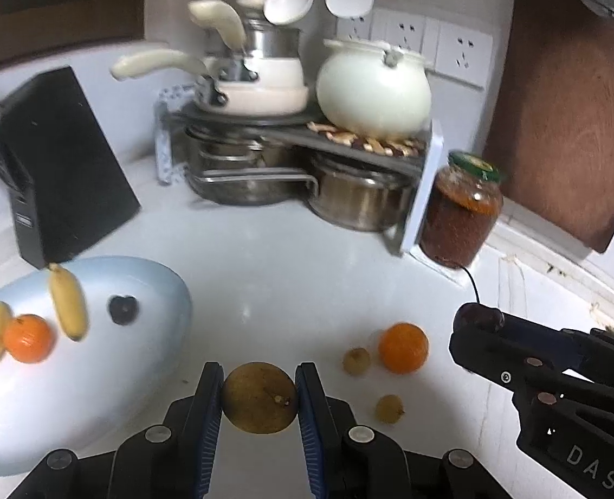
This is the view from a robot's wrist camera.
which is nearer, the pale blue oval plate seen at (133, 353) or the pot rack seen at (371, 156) The pale blue oval plate
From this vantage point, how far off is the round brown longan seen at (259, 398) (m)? 0.099 metres
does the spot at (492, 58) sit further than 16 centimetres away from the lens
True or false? True
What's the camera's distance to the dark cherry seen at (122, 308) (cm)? 26.2 centimetres
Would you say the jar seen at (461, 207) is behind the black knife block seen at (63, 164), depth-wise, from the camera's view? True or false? True
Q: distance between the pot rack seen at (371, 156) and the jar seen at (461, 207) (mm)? 127 millimetres
